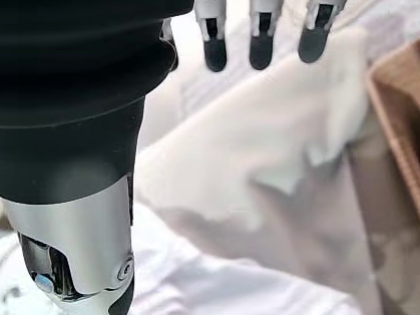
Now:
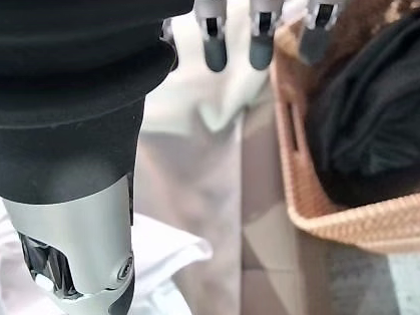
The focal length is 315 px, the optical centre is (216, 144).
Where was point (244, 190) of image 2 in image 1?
[368, 233]
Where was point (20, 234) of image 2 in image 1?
on the gripper
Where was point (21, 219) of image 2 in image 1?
on the gripper
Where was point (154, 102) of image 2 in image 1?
[263, 150]
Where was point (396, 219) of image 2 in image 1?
out of view
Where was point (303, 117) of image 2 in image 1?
[415, 150]
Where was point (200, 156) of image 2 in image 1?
[314, 199]
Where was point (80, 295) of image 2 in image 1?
on the gripper
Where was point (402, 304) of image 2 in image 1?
out of view
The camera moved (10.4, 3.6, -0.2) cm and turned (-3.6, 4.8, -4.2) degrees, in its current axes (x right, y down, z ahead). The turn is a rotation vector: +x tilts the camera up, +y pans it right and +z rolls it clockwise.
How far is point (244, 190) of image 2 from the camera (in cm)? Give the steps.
Same point in image 1: (368, 233)
Lens distortion: small
With the camera's turn undone = (368, 233) rotated by (3.6, -4.8, 4.2) degrees = (329, 219)
Parallax in x = 329 − 244 = 85 px
Pixels from centre = 329 − 216 = 113 px
Depth = (focal length × move right − pixels from centre × move ahead) ÷ parallax = (315 × 10.4 − 113 × (-0.2)) ÷ 85 = (3276 − (-22.6)) ÷ 85 = 3298.6 ÷ 85 = 38.8 cm
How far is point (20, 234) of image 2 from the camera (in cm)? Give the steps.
Same point in image 1: it moves with the camera, so can't triangulate
Depth ≈ 6.9 cm
